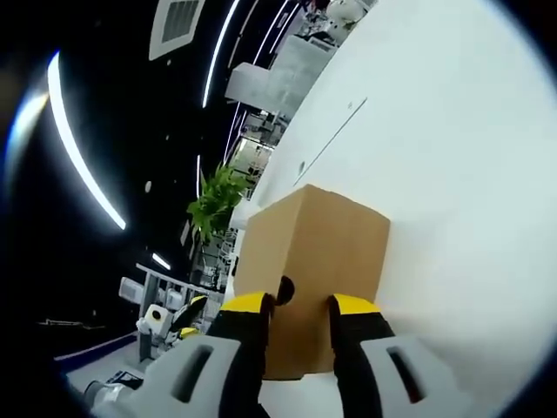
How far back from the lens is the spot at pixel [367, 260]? 13.5 cm
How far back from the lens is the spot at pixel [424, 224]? 13.2 cm
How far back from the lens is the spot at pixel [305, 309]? 11.0 cm
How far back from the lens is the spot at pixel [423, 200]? 13.9 cm
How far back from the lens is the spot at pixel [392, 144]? 19.6 cm
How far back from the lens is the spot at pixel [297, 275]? 11.4 cm
